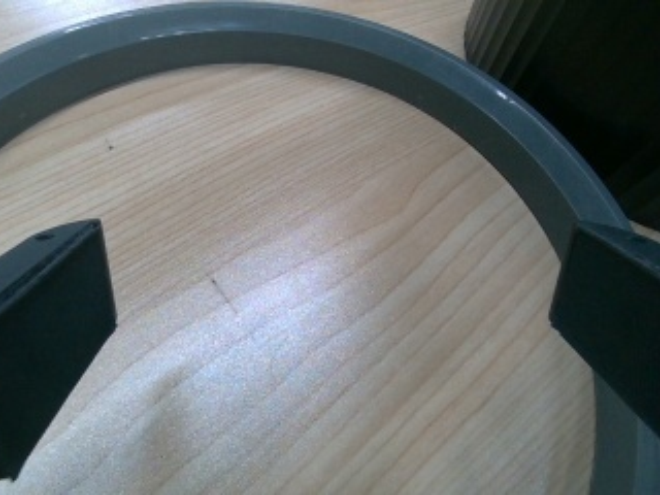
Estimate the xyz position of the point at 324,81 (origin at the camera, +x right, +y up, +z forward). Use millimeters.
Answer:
(-3, 75, 203)

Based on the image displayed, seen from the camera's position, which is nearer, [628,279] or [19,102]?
[628,279]

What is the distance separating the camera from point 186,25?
0.185m

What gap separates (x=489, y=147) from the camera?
0.622 feet

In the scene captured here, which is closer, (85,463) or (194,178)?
(85,463)

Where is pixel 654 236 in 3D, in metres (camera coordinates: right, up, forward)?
(0.128, 0.005, 0.183)

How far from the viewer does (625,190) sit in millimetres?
177

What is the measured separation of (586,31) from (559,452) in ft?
0.451

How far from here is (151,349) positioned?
5.26 inches

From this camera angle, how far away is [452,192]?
0.596 feet

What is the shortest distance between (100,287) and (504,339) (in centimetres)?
12.7

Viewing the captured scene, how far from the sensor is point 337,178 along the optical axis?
0.177m

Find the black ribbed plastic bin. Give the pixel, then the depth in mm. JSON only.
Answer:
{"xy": [634, 93], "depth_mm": 153}

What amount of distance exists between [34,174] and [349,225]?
117mm

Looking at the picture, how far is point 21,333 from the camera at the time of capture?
0.199 feet

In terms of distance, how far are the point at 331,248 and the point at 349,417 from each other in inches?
2.26

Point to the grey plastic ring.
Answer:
[283, 40]

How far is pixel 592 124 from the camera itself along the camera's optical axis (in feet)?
0.556

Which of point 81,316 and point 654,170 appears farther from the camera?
point 654,170
